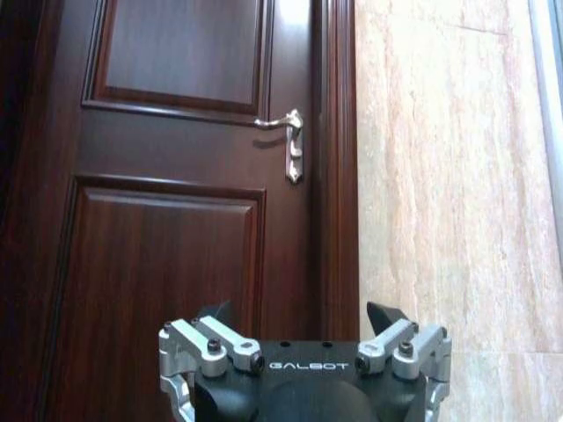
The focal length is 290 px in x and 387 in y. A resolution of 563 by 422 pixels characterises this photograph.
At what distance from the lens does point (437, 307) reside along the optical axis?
622mm

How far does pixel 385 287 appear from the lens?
0.617 m

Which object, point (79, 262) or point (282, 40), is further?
point (282, 40)

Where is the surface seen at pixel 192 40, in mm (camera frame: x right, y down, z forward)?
(-245, -343, 753)

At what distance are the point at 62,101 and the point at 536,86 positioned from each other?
1.177 m

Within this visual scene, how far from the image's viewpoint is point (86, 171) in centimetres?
65.9

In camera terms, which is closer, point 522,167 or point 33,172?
point 33,172

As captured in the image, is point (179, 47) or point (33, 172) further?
point (179, 47)

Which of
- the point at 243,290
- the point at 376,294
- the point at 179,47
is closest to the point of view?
the point at 376,294

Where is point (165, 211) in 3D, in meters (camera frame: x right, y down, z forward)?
(-0.280, -0.006, 0.674)

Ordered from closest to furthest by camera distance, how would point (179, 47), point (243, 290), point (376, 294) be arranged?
1. point (376, 294)
2. point (243, 290)
3. point (179, 47)

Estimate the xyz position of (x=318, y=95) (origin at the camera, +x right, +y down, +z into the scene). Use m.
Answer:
(0.082, -0.226, 0.728)

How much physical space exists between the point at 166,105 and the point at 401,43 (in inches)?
23.41

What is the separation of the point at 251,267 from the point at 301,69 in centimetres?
42.1

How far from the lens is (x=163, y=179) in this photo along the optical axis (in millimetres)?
681

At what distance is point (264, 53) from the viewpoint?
0.776 m

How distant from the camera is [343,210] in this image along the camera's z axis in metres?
0.612

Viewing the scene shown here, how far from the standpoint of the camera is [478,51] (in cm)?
74.1

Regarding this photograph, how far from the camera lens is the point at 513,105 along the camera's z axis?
72.6 cm

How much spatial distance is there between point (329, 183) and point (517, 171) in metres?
0.473

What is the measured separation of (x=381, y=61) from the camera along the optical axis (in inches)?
27.58

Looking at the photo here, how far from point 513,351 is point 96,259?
3.038 ft

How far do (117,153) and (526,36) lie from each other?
107.0 cm
